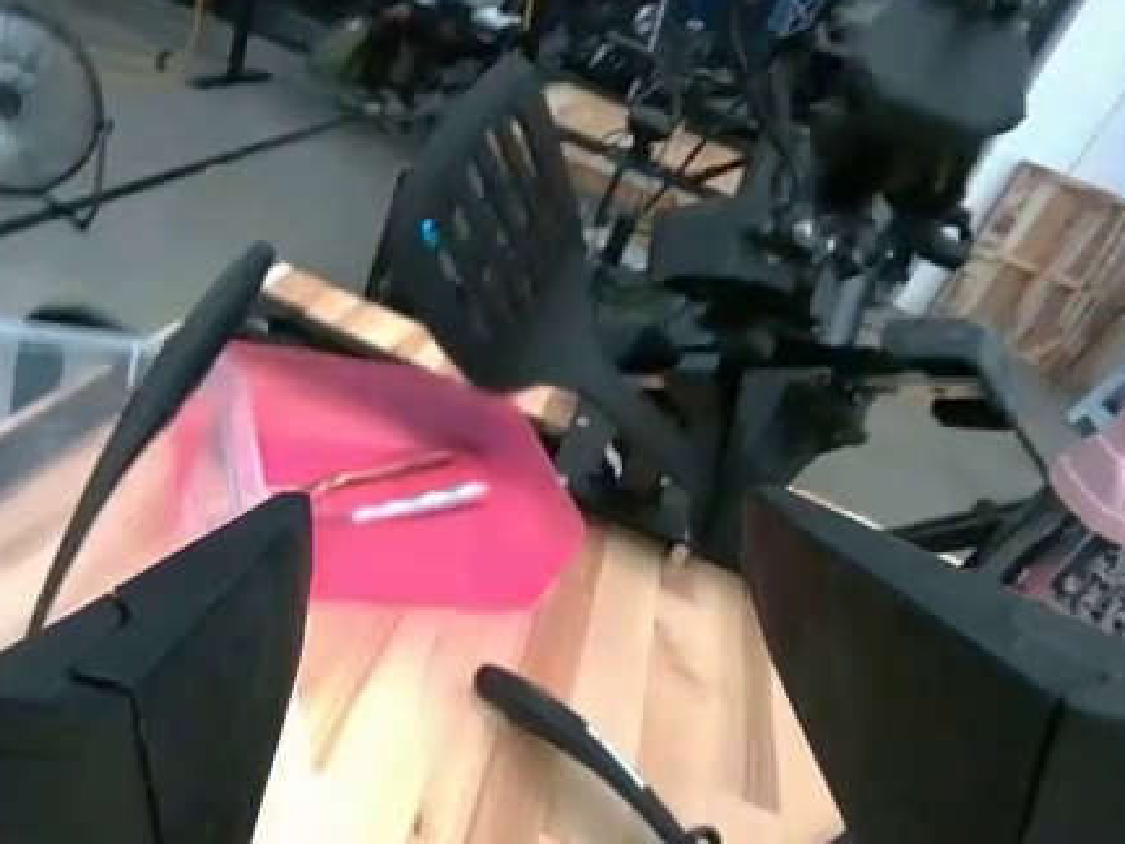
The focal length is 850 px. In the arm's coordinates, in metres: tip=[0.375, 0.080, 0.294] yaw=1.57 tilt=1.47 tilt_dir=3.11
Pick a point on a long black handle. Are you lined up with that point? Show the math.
Long black handle: pixel (527, 704)
Spot straight below the gripper: below the image
Offset right in the image ≈ 0.115 m
Offset up in the image ≈ 0.250 m
Image right, in the arm's axes = (cos(yaw), sin(yaw)) = (cos(1.57), sin(1.57)) = (0.001, 1.000)
Image up, in the arm's axes = (-sin(yaw), cos(yaw)) = (-1.000, 0.001)
Move = offset right * image right + offset up * image up = 0.115 * (0.001, 1.000) + 0.250 * (-1.000, 0.001) = (-0.250, 0.115) m
Target = tip + move = (0.375, 0.080) + (-0.250, 0.115) = (0.125, 0.195) m
Distance to move = sqrt((-0.250)^2 + 0.115^2) = 0.275 m
Lined up (within 0.02 m)? 0.275 >= 0.02, so no
